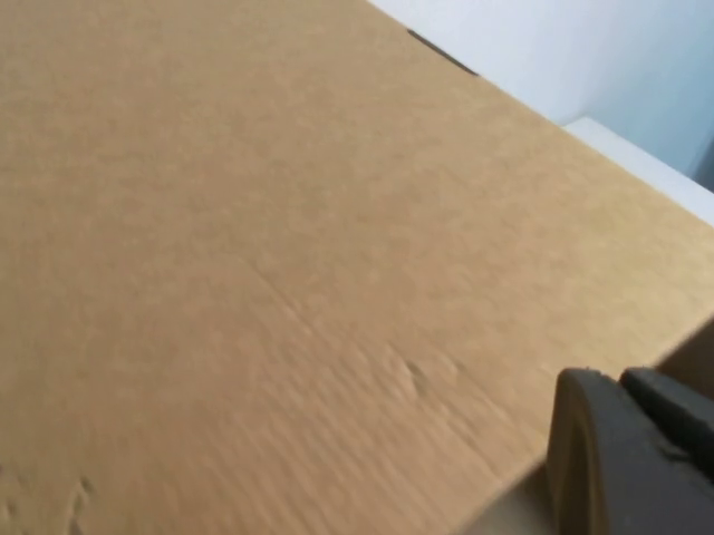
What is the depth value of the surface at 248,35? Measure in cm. 30
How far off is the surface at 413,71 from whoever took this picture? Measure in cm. 30
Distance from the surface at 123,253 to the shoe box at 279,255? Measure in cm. 5
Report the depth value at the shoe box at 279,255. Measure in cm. 21
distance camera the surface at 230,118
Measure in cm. 26
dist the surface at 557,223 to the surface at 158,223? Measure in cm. 13
